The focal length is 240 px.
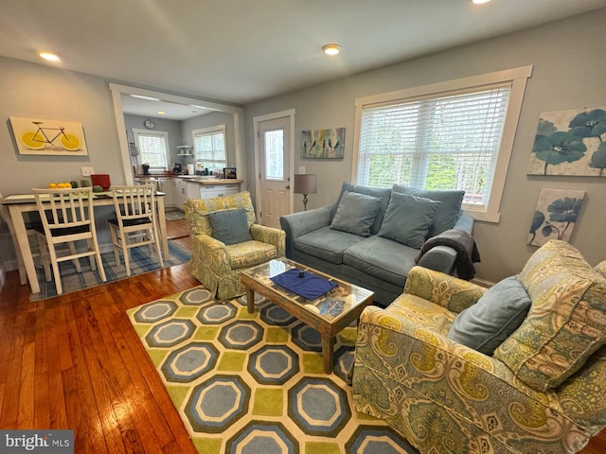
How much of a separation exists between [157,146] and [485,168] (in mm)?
7358

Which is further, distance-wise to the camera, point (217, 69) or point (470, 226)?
point (217, 69)

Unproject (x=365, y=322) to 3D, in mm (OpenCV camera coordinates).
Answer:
(298, 458, 1172)

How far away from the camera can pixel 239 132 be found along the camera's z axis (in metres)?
4.74

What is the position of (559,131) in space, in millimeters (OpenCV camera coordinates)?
(2041, -758, 1941)

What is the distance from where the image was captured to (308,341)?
1800mm

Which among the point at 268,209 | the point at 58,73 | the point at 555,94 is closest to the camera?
the point at 555,94

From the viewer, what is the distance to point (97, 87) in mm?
3129

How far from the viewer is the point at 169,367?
156 centimetres

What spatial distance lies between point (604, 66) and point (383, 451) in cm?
291

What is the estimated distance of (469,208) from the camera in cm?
248

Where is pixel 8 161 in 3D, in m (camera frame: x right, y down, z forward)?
(-3.34, -0.74, 2.76)

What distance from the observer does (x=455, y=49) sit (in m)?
2.32

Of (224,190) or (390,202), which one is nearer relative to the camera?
(390,202)

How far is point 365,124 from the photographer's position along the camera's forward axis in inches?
122

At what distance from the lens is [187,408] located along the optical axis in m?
1.31

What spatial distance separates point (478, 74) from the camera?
224 centimetres

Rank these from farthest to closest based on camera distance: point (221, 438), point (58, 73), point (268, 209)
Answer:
point (268, 209) > point (58, 73) > point (221, 438)

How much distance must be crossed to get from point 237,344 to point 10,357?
147cm

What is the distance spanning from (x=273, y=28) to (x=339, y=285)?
85.7 inches

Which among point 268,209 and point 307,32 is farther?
point 268,209

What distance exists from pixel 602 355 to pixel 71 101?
4.79 metres

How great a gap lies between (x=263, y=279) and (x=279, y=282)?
158 millimetres
